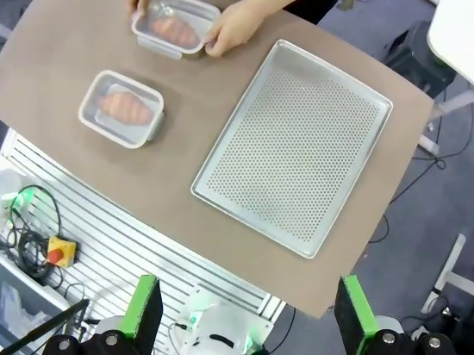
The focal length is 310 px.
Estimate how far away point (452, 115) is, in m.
1.508
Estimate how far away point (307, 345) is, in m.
1.548
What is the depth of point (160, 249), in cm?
82.1
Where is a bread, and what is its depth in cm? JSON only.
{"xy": [124, 108], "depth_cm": 63.7}
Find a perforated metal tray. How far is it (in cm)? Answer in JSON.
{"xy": [297, 149], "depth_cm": 66.6}
